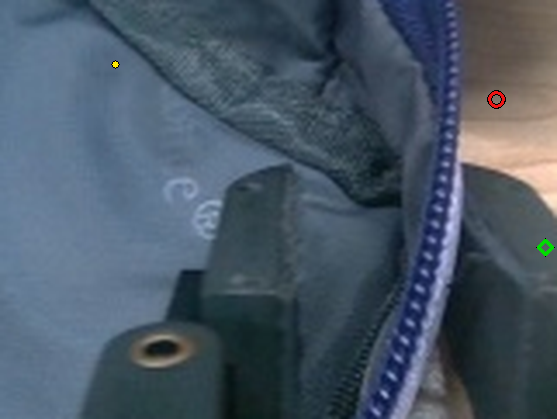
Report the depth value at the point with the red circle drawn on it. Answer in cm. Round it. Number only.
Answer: 13
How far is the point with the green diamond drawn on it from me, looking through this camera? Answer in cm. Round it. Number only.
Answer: 8
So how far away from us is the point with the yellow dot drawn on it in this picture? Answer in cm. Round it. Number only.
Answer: 13
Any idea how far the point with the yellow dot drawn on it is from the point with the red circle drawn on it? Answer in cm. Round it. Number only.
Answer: 7
